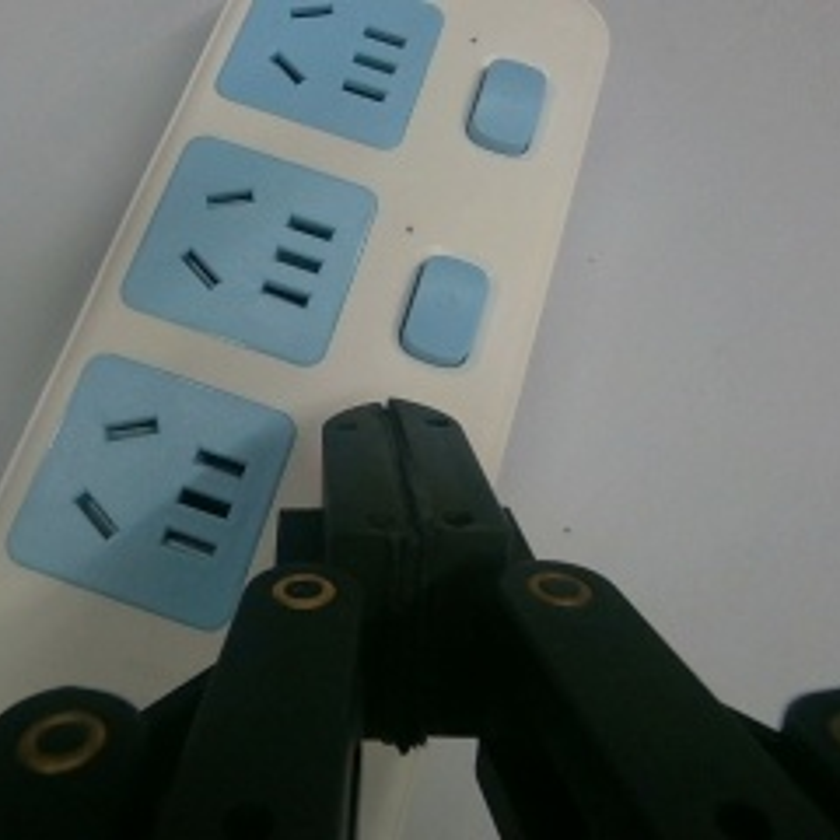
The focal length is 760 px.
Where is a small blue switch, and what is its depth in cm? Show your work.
Position in the image: (512, 82)
Edge pixels: (476, 96), (536, 116)
Apparent size = √((536 - 476)² + (116 - 96)²) = 63 px
Physical size ≈ 1.1 cm
Distance = focal length × physical size / apparent size = 760 × 1.1 / 63 = 13.3 cm
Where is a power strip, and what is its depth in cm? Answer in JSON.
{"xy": [323, 281], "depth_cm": 12.5}
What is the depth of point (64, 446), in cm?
11.3
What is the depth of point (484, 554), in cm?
7.8
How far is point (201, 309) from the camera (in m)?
0.122
